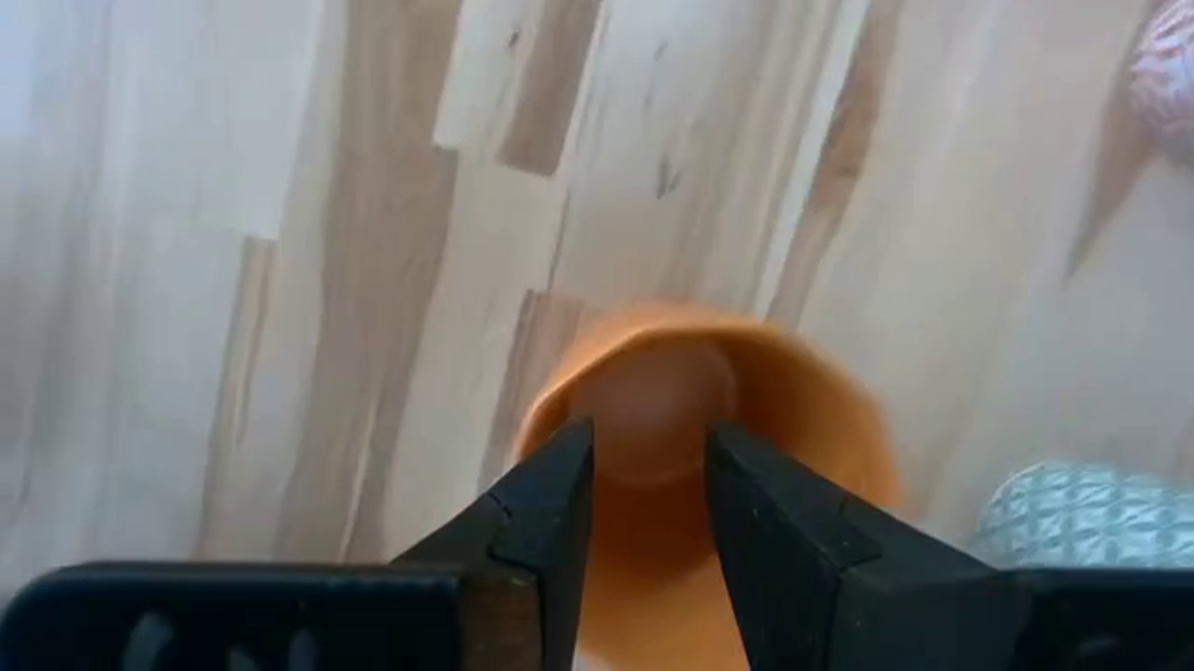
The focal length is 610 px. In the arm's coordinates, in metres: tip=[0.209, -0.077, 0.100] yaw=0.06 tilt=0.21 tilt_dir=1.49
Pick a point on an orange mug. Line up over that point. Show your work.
Orange mug: at (668, 369)
Where the gripper would land: (621, 351)
Gap right in the picture ≈ 0.018 m
Gap up in the picture ≈ -0.007 m
Picture right, in the arm's axes = (cos(yaw), sin(yaw)) = (cos(0.06), sin(0.06)) = (0.998, 0.060)
Picture up, in the arm's axes = (-sin(yaw), cos(yaw)) = (-0.060, 0.998)
Move = gap right * picture right + gap up * picture up = 0.018 * (0.998, 0.060) + (-0.007) * (-0.060, 0.998) = (0.018, -0.006) m
New position = tip + move = (0.209, -0.077) + (0.018, -0.006) = (0.227, -0.083) m
Length of the move = sqrt(0.018^2 + (-0.006)^2) = 0.019 m
Lined up before the move (within 0.02 m)? 0.019 < 0.02, so yes
